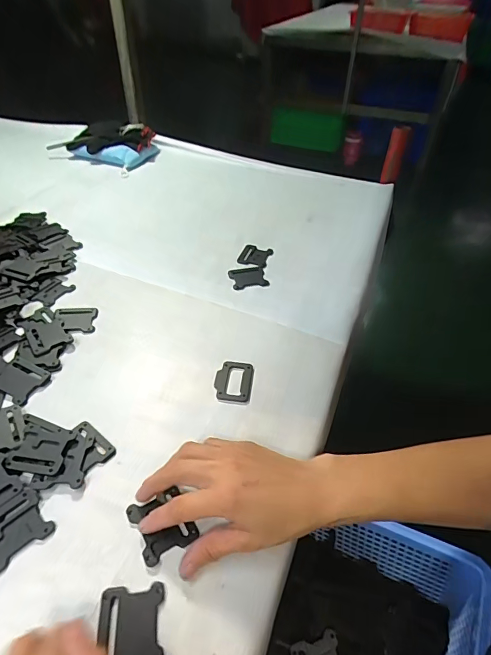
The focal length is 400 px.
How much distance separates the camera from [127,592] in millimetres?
288

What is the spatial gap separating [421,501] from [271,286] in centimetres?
33.8

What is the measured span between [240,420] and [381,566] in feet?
0.720

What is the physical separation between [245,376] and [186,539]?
17.4 cm

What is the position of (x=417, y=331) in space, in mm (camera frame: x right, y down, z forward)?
(586, 13, 1369)

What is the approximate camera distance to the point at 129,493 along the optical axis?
1.116ft

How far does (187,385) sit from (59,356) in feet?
0.505

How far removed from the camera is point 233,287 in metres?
0.561

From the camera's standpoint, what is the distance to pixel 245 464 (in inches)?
11.78

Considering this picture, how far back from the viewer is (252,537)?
0.288 meters

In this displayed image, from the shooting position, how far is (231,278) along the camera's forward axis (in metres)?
0.577

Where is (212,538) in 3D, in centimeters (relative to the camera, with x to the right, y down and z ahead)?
(-2.4, 15.5, 29.4)

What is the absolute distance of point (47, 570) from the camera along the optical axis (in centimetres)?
30.0

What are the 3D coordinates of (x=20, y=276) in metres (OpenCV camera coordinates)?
(-0.307, -0.070, 0.549)

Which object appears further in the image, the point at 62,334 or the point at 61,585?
the point at 62,334

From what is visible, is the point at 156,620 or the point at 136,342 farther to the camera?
the point at 136,342

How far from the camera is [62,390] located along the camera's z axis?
42.3cm

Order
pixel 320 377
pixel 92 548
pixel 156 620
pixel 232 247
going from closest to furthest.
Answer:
pixel 156 620
pixel 92 548
pixel 320 377
pixel 232 247

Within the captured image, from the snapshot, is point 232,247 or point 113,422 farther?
point 232,247

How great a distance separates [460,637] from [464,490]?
0.541 ft

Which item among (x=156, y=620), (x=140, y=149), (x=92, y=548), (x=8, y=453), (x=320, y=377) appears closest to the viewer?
(x=156, y=620)

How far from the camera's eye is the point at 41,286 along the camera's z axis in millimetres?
555

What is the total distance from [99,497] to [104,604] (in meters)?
0.081
